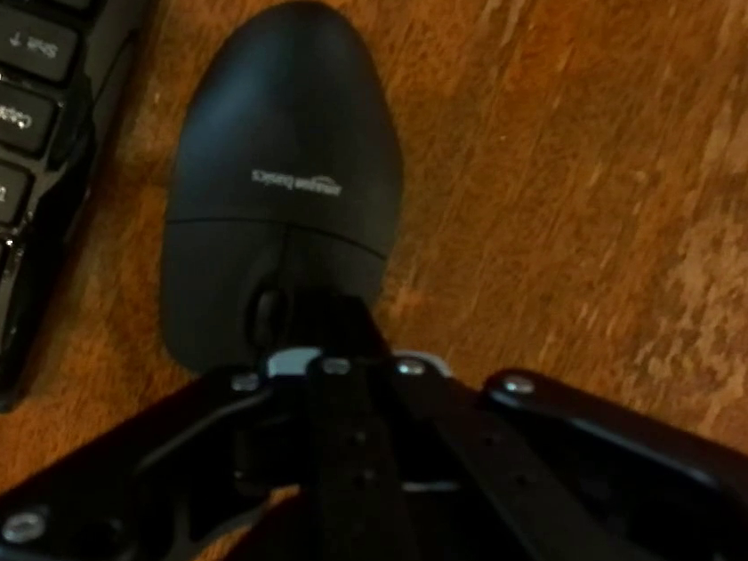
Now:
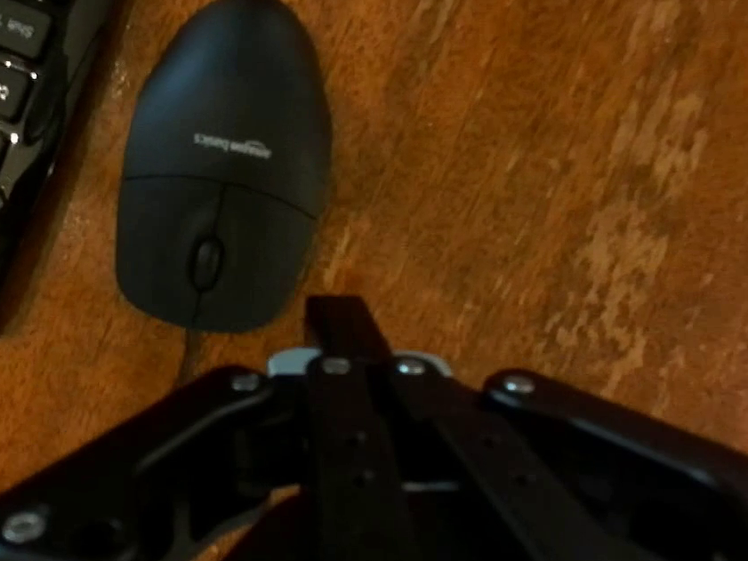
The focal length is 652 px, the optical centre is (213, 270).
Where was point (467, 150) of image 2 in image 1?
[545, 165]
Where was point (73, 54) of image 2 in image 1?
[96, 72]
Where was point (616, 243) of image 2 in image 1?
[711, 261]
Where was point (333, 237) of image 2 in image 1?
[398, 269]
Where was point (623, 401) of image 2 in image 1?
[722, 435]
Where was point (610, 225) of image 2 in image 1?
[704, 242]
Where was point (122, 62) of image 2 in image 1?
[155, 81]
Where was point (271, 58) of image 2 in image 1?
[334, 71]
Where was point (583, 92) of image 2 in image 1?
[671, 95]
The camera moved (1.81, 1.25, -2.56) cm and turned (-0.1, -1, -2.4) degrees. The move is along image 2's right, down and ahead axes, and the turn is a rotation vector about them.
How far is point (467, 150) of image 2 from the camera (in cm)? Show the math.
Match in image 1: (545, 165)
Lens distortion: small
Corrected for the turn = (545, 165) rotated by (0.1, 1, 2.4) degrees = (564, 177)
Parallax in x = 564 - 467 = 97 px
Pixels from centre = 564 - 213 = 351 px
Depth = (focal length * move right - pixels from centre * move ahead) / parallax = (652 * 1.81 - 351 * (-2.56)) / 97 = (1180.12 - (-898.56)) / 97 = 2078.68 / 97 = 21.4 cm
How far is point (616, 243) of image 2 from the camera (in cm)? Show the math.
Match in image 1: (711, 261)
Lens distortion: small
Corrected for the turn = (711, 261) rotated by (0.1, 1, 2.4) degrees = (729, 281)
Parallax in x = 729 - 616 = 113 px
Pixels from centre = 729 - 213 = 516 px
Depth = (focal length * move right - pixels from centre * move ahead) / parallax = (652 * 1.81 - 516 * (-2.56)) / 113 = (1180.12 - (-1320.96)) / 113 = 2501.08 / 113 = 22.1 cm
